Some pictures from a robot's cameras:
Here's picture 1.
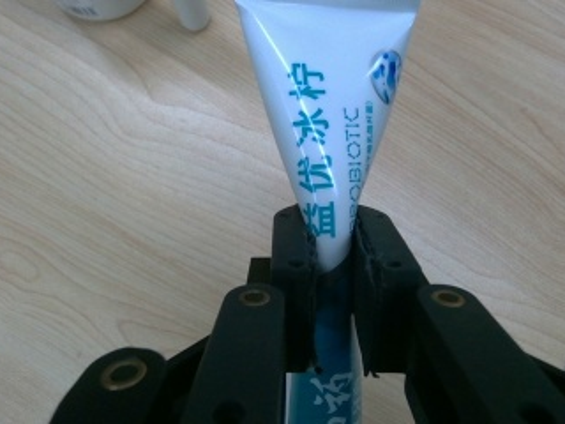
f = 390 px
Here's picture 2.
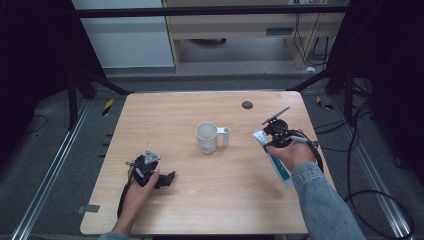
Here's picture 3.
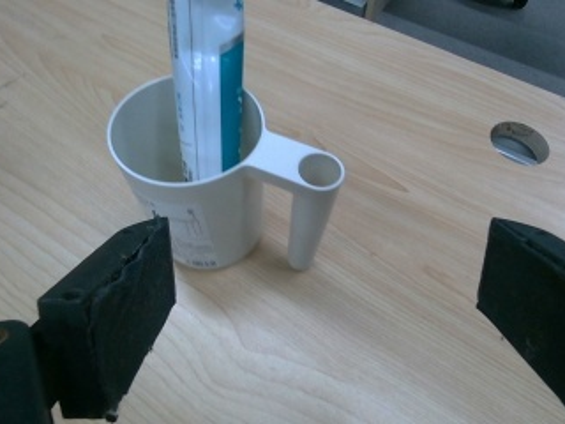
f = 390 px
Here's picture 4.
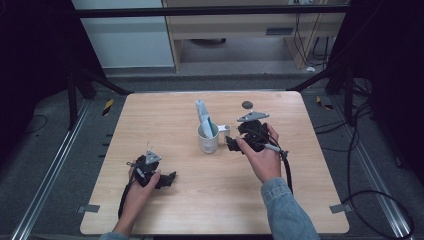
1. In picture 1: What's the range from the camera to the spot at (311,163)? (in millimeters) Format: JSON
{"value_mm": 80}
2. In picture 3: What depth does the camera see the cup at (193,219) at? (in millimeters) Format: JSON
{"value_mm": 191}
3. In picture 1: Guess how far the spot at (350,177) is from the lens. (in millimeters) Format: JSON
{"value_mm": 81}
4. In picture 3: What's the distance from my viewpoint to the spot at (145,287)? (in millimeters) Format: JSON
{"value_mm": 80}
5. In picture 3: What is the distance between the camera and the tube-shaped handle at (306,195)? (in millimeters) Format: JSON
{"value_mm": 173}
